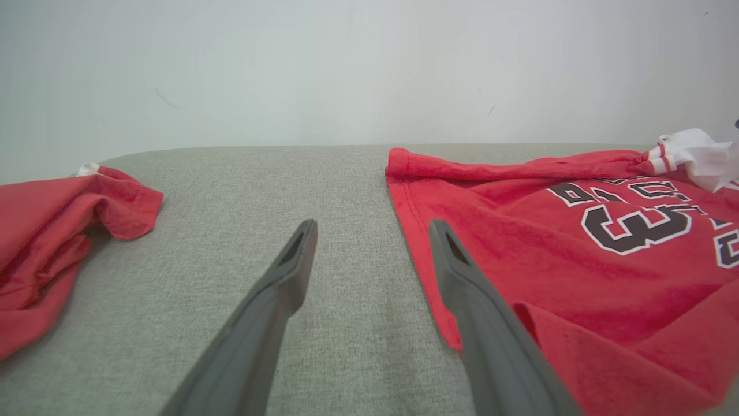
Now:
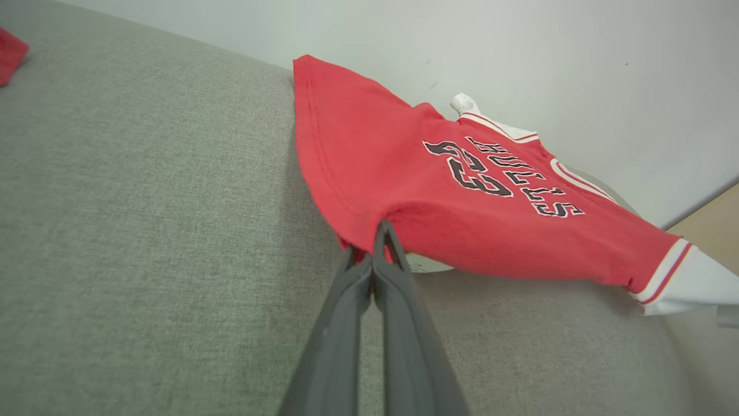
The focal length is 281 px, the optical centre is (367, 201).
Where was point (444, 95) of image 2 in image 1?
[510, 115]
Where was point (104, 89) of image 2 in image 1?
[221, 211]
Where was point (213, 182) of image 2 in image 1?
[322, 274]
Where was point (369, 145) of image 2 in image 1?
[456, 197]
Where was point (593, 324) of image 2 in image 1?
out of view
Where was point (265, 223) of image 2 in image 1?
[379, 305]
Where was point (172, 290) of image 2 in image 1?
[312, 395]
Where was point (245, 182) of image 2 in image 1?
[350, 267]
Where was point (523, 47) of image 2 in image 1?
[581, 40]
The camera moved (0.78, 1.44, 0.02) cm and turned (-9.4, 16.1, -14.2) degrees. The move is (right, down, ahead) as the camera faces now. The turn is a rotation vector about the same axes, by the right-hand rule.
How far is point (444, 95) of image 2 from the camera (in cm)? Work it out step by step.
Match in image 1: (510, 115)
Lens distortion: small
Without the rotation = (510, 115) rotated by (9.4, -16.1, 14.2) degrees = (447, 101)
Disparity in y = 101 - 95 = 6 px, too small to triangulate
Estimated depth ~ 55.1 cm
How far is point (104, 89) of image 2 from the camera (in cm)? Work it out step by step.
Match in image 1: (221, 211)
Lens distortion: too large to triangulate
Estimated depth ~ 17.9 cm
